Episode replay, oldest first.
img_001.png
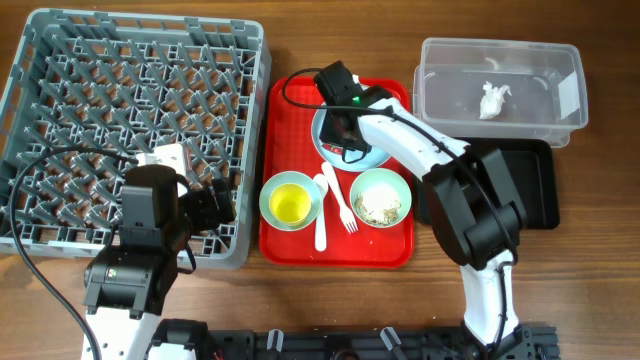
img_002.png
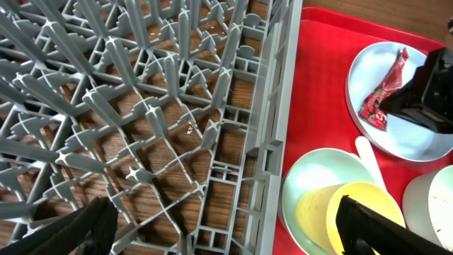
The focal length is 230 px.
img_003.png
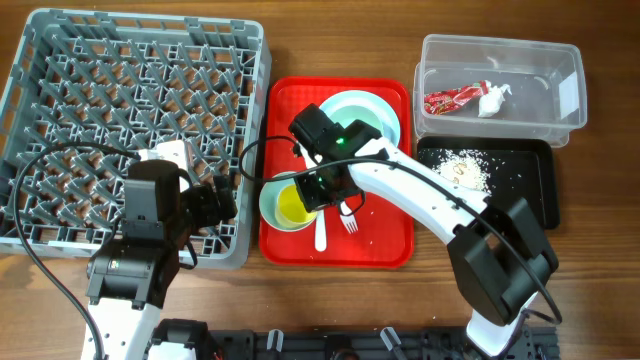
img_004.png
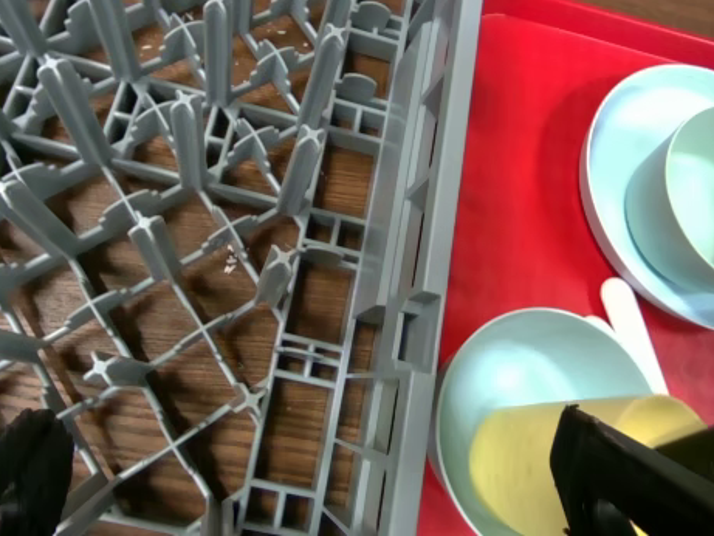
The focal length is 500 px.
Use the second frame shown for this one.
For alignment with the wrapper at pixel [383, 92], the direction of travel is right.
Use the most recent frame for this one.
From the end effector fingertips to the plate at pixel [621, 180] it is 12.6 inches.
